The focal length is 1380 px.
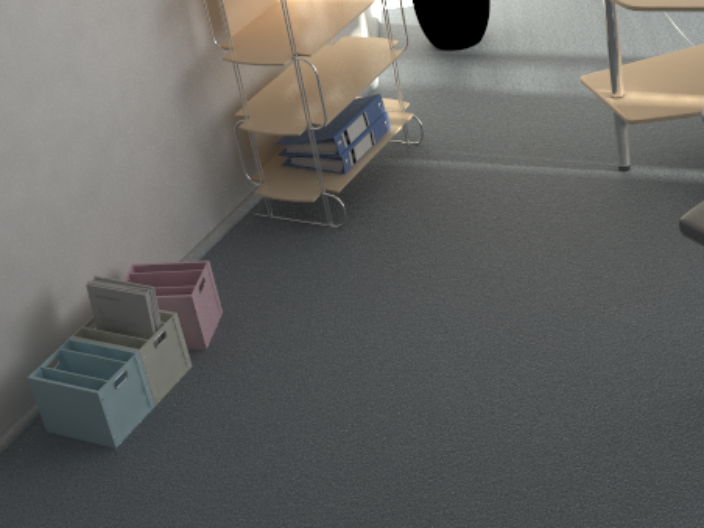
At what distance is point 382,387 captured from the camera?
12.7 ft

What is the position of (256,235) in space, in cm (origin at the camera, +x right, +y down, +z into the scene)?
(-32, -10, 467)

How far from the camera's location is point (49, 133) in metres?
3.94

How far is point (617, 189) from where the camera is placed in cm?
452

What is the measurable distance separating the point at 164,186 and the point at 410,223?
2.65ft

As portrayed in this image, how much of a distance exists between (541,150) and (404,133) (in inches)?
22.0

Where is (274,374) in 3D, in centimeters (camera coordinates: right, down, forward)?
(-22, 31, 400)

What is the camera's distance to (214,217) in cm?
469

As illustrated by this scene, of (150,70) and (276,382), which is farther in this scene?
(150,70)

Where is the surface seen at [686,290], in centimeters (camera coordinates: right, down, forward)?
(97, 8, 399)

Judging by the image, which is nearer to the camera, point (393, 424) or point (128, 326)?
point (393, 424)

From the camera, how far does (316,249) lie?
4.53m

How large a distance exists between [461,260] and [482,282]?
15 centimetres

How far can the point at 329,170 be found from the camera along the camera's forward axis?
467 centimetres

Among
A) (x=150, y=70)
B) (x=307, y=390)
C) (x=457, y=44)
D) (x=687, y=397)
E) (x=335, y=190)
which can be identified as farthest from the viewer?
(x=457, y=44)

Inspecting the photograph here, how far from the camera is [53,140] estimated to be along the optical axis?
13.0 feet

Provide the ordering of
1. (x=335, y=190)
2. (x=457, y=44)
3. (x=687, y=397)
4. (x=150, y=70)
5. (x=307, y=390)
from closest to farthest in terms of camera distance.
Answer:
1. (x=687, y=397)
2. (x=307, y=390)
3. (x=150, y=70)
4. (x=335, y=190)
5. (x=457, y=44)

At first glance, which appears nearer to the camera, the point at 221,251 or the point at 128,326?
the point at 128,326

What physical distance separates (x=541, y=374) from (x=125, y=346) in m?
1.17

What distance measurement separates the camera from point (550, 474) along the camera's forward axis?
3.46 m

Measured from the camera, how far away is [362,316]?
4169mm

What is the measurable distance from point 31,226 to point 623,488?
1779mm

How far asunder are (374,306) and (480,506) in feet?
3.13
